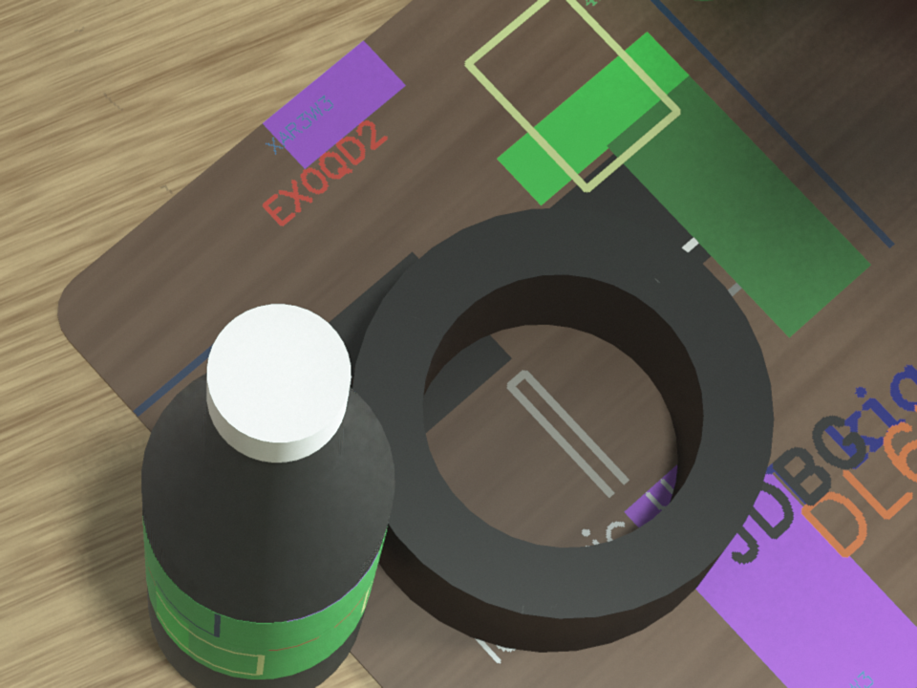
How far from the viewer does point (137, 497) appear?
90.1cm

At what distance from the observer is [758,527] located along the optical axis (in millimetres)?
912

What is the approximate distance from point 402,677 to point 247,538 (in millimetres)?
170

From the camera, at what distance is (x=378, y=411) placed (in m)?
0.862

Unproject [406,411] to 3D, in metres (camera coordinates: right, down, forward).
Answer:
(-0.014, 0.018, 0.863)

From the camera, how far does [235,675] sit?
0.845 m

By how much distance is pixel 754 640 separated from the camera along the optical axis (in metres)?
0.902

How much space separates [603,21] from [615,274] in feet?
0.345

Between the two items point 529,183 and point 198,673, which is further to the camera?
point 529,183

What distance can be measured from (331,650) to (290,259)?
0.429ft

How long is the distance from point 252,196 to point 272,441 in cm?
26.6

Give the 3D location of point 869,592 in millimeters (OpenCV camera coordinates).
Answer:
(116, 70, 909)

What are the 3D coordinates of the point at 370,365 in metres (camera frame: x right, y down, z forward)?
(-0.024, 0.006, 0.866)

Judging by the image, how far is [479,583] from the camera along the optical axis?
851 mm

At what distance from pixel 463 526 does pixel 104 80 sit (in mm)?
181

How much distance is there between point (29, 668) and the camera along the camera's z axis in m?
0.886

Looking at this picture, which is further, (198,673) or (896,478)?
(896,478)

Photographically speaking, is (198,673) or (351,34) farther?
(351,34)

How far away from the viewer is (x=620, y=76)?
0.946m

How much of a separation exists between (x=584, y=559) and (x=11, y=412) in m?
0.171

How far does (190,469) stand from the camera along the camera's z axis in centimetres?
73.0
